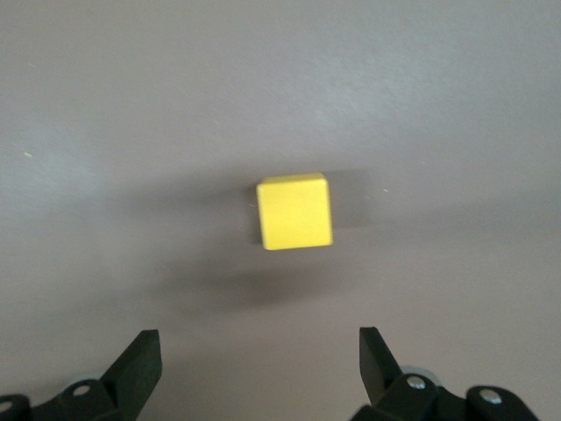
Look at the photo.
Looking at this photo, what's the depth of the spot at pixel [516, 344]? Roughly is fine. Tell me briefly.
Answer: The camera is separated from the spot at pixel [516, 344] by 32cm.
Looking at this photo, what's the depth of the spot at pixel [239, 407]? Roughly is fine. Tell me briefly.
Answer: The camera is separated from the spot at pixel [239, 407] by 34cm.
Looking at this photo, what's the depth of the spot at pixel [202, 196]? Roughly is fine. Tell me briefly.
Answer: The camera is separated from the spot at pixel [202, 196] by 30cm.
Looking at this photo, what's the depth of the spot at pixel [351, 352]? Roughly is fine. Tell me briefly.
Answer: The camera is separated from the spot at pixel [351, 352] by 32cm.
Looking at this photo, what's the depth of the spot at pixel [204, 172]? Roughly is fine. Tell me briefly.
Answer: The camera is separated from the spot at pixel [204, 172] by 29cm.
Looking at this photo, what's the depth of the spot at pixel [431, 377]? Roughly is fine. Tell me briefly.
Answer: The camera is separated from the spot at pixel [431, 377] by 33cm.
